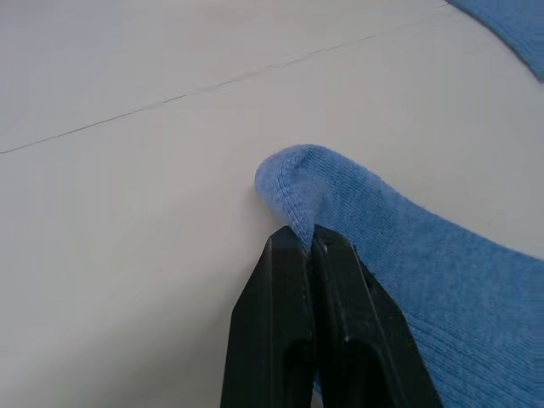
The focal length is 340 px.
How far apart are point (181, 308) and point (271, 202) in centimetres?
4.2

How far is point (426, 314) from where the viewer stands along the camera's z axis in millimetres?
94

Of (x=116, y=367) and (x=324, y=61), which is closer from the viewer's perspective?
(x=116, y=367)

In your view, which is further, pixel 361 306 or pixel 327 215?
pixel 327 215

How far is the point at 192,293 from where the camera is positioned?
0.342ft

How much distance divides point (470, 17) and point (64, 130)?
11.96 inches

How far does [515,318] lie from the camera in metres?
0.091

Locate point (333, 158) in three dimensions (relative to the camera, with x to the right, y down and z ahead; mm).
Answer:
(21, -15, 111)

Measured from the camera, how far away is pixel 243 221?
0.119 m

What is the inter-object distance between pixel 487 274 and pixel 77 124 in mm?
176

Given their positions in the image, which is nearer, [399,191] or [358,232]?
[358,232]

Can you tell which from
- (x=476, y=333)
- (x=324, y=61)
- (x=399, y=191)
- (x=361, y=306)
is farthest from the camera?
(x=324, y=61)

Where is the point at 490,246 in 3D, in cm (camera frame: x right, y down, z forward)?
(7.1, 1.4, 10.4)

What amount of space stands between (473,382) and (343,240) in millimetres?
51

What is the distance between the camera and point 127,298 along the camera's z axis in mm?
103

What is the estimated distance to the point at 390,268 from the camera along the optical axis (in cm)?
10.2

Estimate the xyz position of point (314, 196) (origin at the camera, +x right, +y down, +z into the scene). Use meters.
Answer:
(0.013, -0.002, 0.099)

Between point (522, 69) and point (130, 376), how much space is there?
0.902 ft

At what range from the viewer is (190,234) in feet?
0.381

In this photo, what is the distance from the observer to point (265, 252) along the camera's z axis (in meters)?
0.075

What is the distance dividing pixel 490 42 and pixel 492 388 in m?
0.249

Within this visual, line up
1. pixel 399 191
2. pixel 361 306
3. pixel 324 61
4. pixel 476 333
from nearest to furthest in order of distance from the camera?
pixel 361 306 → pixel 476 333 → pixel 399 191 → pixel 324 61

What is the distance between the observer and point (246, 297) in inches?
2.56
